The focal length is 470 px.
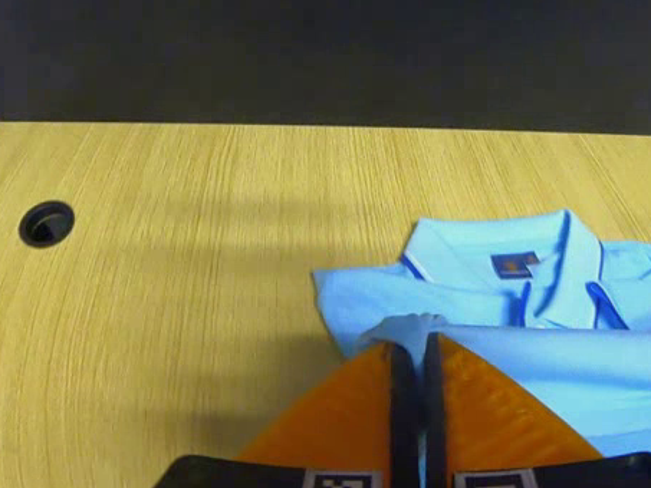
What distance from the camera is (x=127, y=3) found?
0.984ft

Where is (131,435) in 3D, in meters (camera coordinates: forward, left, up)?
(0.258, 0.130, -0.146)

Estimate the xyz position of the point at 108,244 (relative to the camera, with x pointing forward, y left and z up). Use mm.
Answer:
(357, 182, -9)

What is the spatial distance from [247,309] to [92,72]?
0.29m

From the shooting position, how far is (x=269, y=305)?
32.8cm

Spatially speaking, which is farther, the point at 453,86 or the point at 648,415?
the point at 453,86

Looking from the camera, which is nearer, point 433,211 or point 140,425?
point 140,425

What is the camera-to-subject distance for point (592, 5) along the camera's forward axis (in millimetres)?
277

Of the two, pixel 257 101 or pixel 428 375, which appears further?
pixel 257 101

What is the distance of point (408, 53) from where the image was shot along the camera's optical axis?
352mm

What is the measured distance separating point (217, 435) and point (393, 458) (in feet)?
0.70

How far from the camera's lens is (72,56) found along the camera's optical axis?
353 millimetres

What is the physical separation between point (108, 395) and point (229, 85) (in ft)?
1.02

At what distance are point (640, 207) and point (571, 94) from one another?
0.15 m

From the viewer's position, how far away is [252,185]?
15.91 inches

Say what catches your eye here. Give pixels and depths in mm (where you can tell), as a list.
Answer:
- pale wood-grain table (145, 305): 324 mm
- light blue short-sleeved polo shirt (605, 362)

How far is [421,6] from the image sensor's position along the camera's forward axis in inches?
11.88

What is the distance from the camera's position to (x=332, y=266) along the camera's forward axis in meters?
0.35
